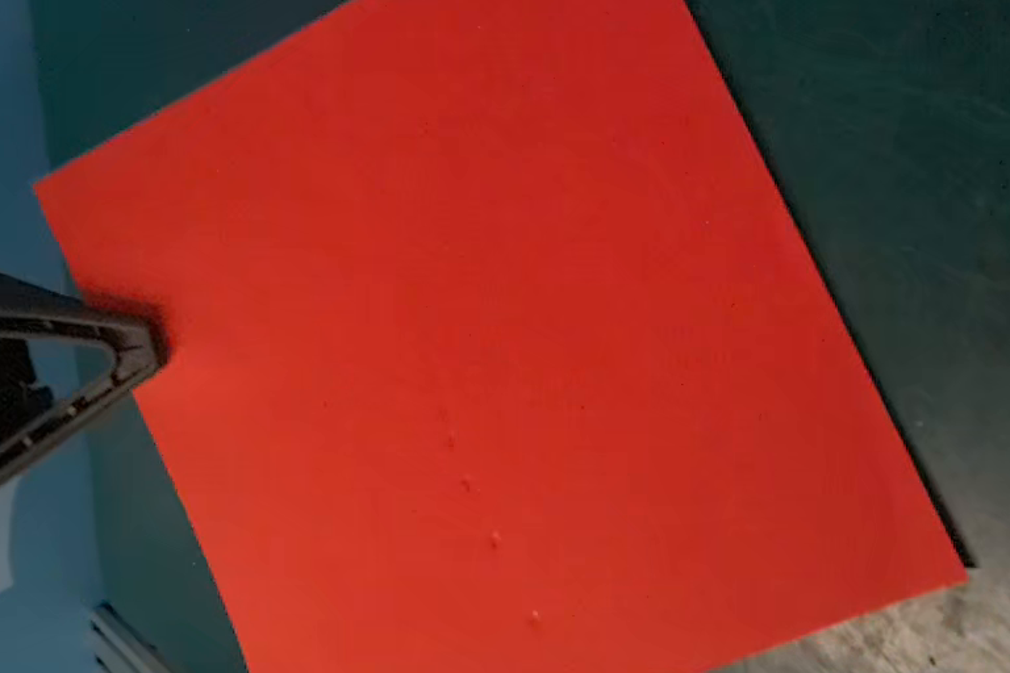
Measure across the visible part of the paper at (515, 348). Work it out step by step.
Real span ~ 19.3 cm
Edges: (187, 509), (788, 215)
Span in pixels = sqrt((788 - 187)**2 + (509 - 215)**2) = 669 px
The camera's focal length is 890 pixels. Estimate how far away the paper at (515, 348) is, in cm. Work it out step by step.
Distance = focal length * real span / span in pixels = 890 * 19.3 / 669 = 25.7 cm
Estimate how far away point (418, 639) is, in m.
0.256
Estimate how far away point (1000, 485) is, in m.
0.193
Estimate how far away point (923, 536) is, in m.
0.207
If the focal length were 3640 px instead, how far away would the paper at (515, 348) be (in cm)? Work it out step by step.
Distance = focal length * real span / span in pixels = 3640 * 19.3 / 669 = 105.0 cm
